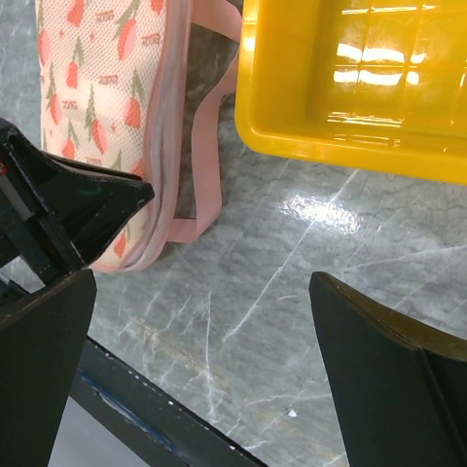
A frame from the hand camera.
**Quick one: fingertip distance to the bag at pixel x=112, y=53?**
8.6 in

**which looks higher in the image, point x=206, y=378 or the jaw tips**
the jaw tips

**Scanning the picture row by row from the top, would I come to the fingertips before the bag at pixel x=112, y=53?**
no

